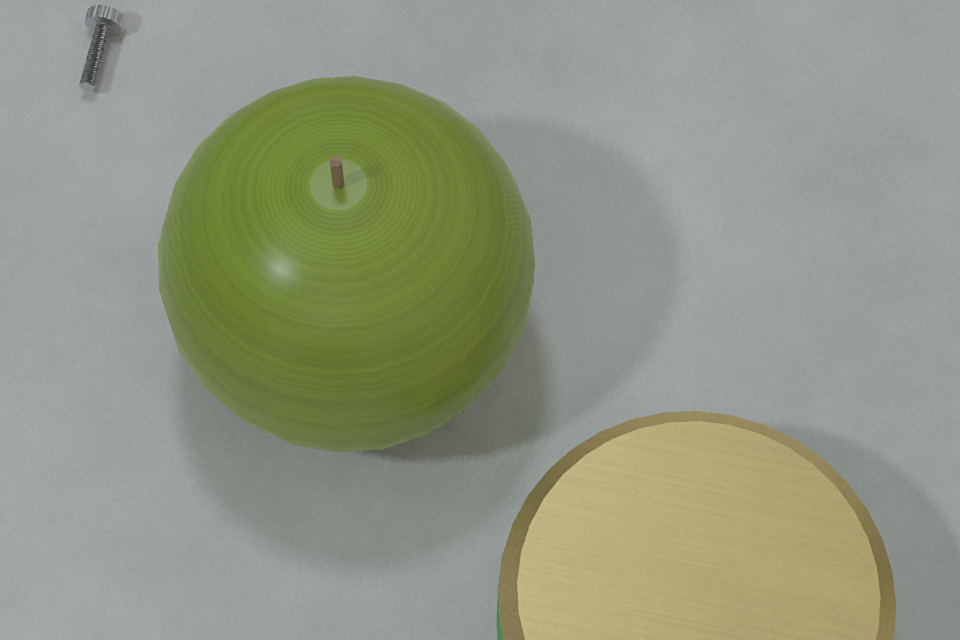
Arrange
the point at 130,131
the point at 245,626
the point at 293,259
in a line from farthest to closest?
the point at 130,131, the point at 245,626, the point at 293,259

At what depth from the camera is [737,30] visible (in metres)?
0.60

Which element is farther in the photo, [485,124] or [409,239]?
[485,124]

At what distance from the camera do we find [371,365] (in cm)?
49.3

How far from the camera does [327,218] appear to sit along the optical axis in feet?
1.61

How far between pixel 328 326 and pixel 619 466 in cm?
7.3

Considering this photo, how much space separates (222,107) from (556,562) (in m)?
0.16

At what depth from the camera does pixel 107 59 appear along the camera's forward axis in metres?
0.59

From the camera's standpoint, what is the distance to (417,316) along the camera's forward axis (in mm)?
492

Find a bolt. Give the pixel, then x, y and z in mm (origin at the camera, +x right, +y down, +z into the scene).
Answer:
[102,30], at (-94, -72, 589)

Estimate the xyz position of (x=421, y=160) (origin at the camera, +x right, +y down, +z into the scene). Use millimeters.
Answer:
(-12, -34, 498)

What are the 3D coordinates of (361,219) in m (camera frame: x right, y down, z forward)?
(-0.025, -0.021, 0.490)

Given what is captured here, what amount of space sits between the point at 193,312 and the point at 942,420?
0.18 meters

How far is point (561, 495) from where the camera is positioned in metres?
0.51

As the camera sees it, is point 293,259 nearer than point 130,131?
Yes

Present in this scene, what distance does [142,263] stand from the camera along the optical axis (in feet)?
1.87

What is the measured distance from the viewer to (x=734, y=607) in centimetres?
49.9

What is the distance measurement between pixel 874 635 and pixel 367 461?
0.13 metres
